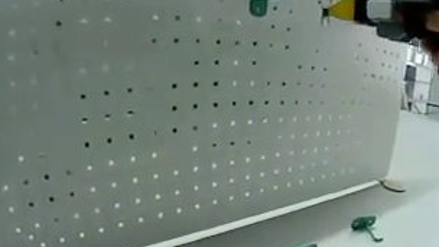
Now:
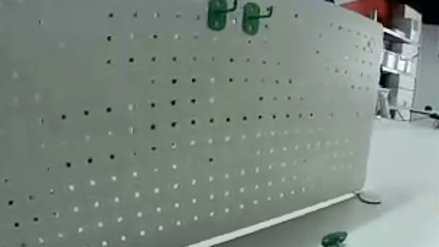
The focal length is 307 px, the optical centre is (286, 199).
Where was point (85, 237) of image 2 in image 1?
[103, 218]
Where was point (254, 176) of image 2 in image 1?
[274, 162]
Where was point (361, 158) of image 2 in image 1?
[380, 147]
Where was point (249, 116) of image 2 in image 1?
[271, 100]
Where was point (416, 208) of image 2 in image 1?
[438, 199]
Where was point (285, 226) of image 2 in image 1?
[304, 212]
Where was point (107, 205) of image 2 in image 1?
[127, 186]
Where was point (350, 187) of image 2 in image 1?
[374, 174]
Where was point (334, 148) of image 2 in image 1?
[354, 136]
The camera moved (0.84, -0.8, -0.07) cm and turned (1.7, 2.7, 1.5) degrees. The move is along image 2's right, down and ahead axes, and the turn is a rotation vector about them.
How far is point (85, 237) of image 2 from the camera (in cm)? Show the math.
Same point in image 1: (103, 218)
Lens distortion: too large to triangulate
Depth ≈ 30.0 cm
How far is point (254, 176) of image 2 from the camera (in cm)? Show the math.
Same point in image 1: (274, 162)
Lens distortion: small
Without the rotation = (274, 162) rotated by (-1.7, -2.7, -1.5) degrees = (259, 172)
Disparity in x = 259 − 254 = 5 px, too small to triangulate
Depth ≈ 44.7 cm
